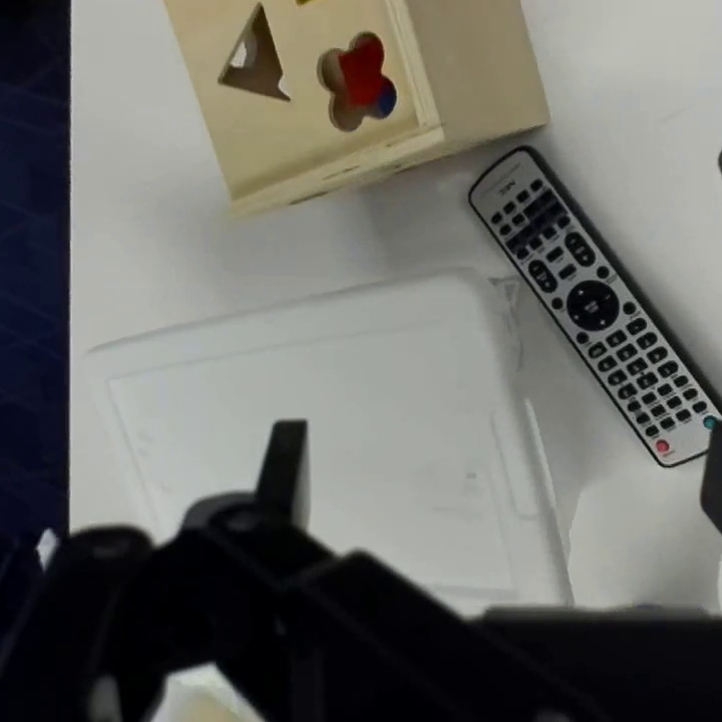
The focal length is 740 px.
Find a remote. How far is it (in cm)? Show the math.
Pixel: (662, 394)
Edges: (563, 334), (634, 283)
Size in pixels = √((634 - 563)² + (334 - 283)²) = 87 px
True size ≈ 5.0 cm
Distance from the camera = focal length × true size / size in pixels = 740 × 5.0 / 87 = 42.5 cm
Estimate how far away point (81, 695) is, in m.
0.081
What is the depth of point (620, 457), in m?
0.463
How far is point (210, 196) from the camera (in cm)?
57.1
